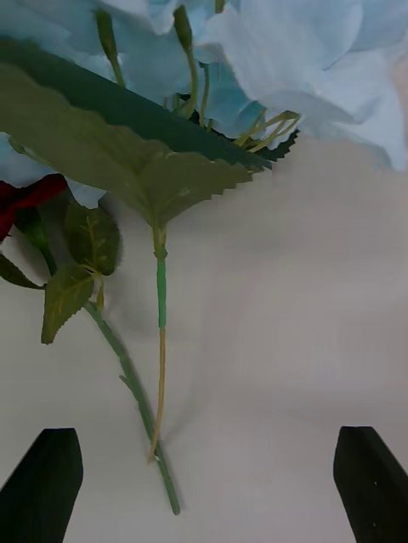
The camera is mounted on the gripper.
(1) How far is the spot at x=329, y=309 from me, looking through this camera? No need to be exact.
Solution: The estimated depth of the spot at x=329, y=309 from the camera is 20 centimetres.
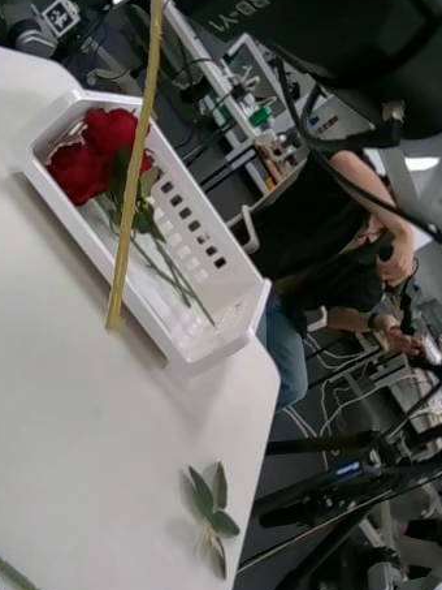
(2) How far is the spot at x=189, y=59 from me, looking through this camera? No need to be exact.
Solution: The estimated depth of the spot at x=189, y=59 from the camera is 307 centimetres.
